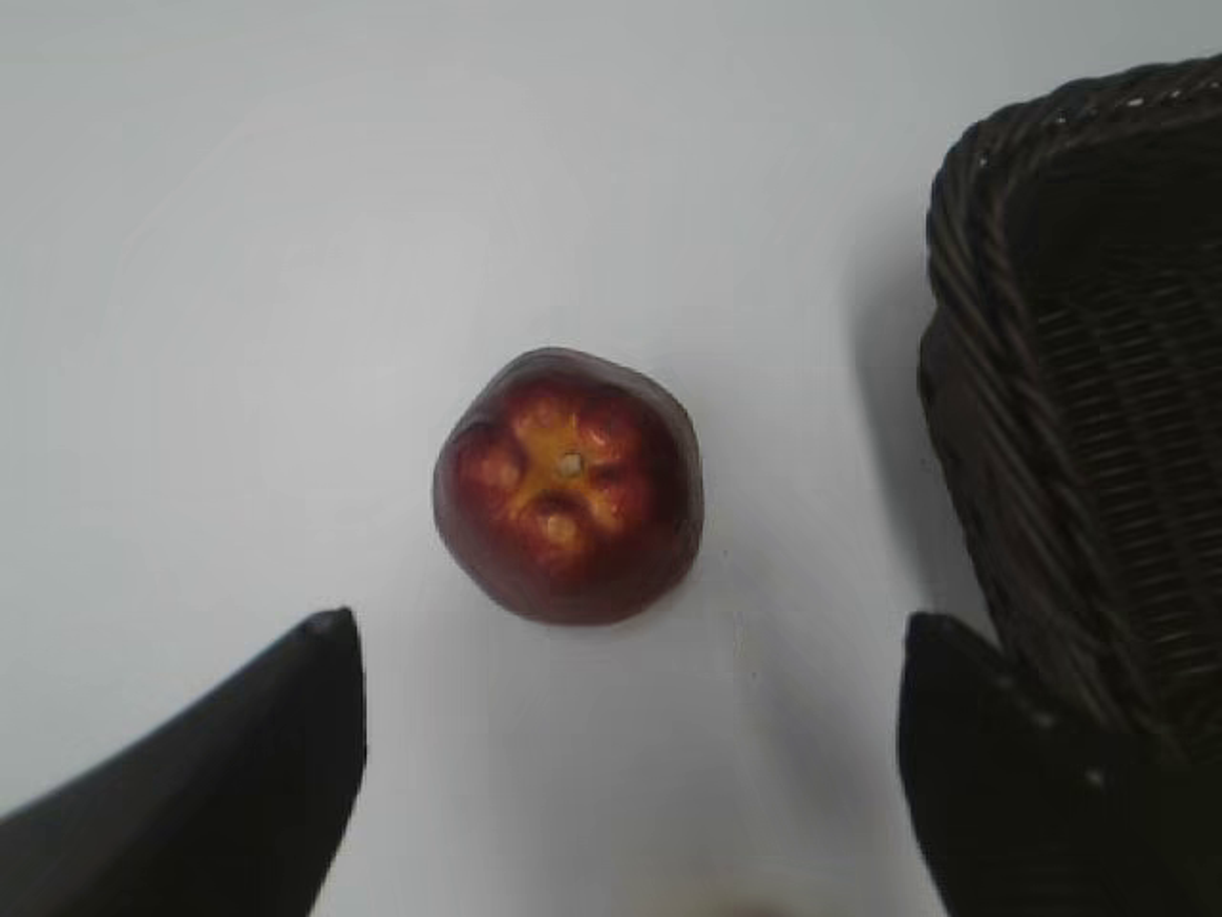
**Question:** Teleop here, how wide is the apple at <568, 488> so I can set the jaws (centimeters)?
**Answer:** 6.4cm

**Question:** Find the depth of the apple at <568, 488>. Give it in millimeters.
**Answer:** 226mm

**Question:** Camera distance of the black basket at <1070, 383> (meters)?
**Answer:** 0.320m

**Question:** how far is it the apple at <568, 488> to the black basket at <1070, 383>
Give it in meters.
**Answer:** 0.192m

